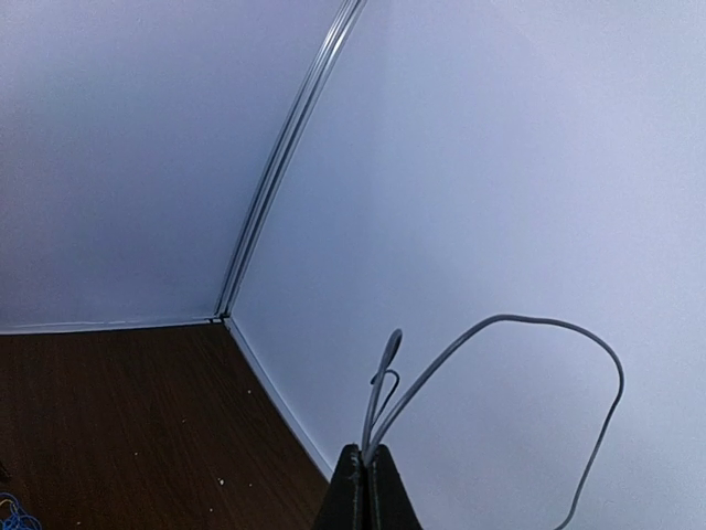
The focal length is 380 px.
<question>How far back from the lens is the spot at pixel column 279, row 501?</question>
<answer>about 511 mm</answer>
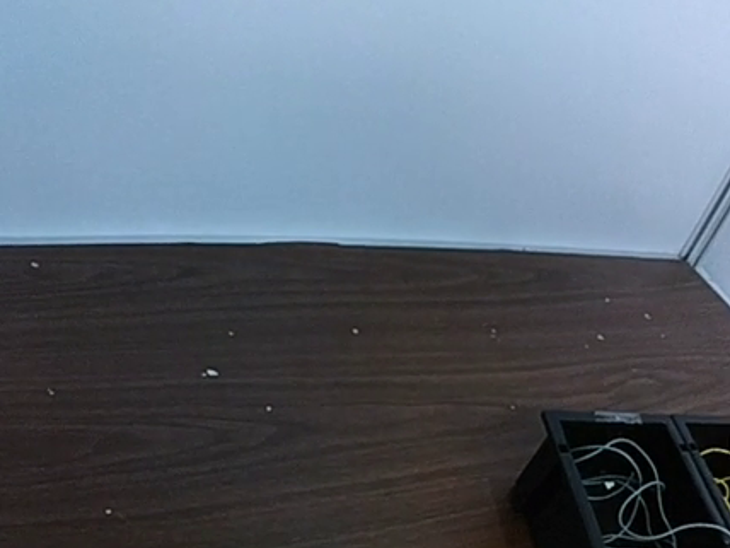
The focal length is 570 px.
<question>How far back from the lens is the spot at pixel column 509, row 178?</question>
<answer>about 673 mm</answer>
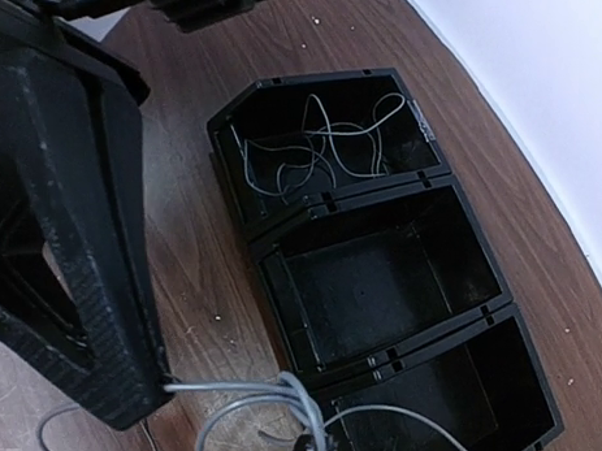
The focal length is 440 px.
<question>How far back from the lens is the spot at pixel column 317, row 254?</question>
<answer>about 386 mm</answer>
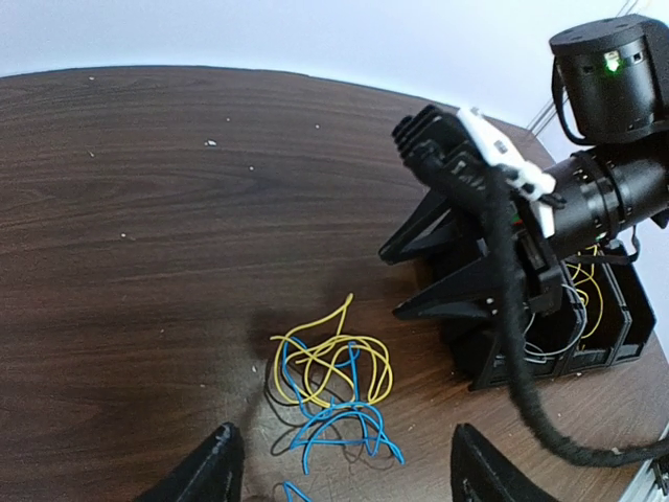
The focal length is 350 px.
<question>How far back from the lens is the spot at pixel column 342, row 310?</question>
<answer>about 290 mm</answer>
